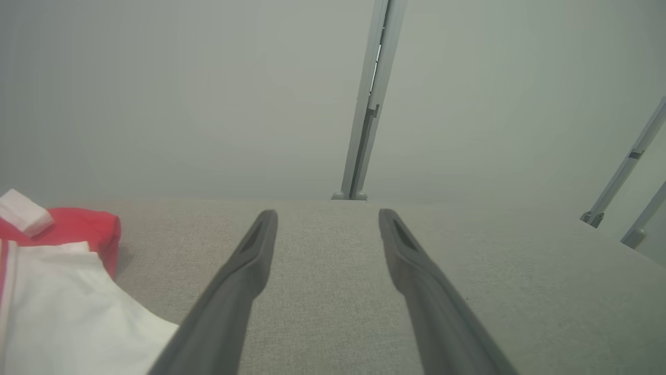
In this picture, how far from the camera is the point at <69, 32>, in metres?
Depth: 0.468 m.
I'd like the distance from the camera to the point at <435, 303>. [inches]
Close to 2.4 in.
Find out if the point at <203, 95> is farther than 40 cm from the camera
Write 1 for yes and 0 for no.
1
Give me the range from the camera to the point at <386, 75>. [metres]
0.631 m from the camera.
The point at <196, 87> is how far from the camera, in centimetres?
The camera is 56.1 cm from the point at <196, 87>.
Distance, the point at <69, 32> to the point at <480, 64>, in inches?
Roughly 35.8 in in a straight line.
